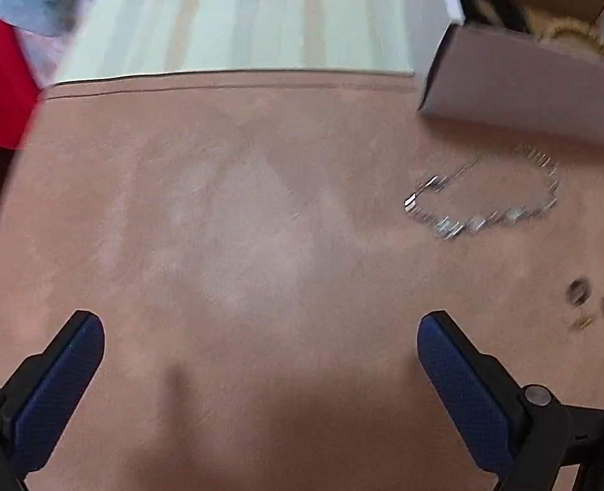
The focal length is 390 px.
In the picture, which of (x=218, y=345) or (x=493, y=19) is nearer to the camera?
(x=218, y=345)

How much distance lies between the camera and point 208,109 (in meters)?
0.19

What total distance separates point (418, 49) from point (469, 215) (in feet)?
0.30

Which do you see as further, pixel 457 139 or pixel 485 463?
pixel 457 139

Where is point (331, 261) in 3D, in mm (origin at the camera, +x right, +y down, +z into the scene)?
(13, 7, 171)

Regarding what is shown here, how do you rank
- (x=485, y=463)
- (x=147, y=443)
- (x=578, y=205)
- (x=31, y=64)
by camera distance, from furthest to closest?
(x=31, y=64) → (x=578, y=205) → (x=147, y=443) → (x=485, y=463)

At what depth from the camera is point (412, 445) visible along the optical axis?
0.501 feet

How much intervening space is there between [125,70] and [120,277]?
12.6 centimetres

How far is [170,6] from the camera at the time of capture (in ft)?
0.68

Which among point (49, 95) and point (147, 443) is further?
point (49, 95)

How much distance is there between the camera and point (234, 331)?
0.541 feet

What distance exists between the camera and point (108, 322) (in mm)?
165

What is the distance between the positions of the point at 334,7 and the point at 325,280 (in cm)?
16.5

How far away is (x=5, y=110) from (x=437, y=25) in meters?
0.50

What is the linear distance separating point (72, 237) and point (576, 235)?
0.27 meters

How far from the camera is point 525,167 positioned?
180mm

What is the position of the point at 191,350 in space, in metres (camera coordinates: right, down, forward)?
(-0.048, 0.048, 0.163)

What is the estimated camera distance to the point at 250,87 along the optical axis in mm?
192

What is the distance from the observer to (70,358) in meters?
0.08

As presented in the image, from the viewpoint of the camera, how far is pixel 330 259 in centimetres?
17.2

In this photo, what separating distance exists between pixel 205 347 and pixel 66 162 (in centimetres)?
12.9

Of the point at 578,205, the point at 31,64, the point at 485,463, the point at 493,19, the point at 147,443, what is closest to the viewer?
the point at 485,463

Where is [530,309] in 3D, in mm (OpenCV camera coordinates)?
(113, 34, 165)
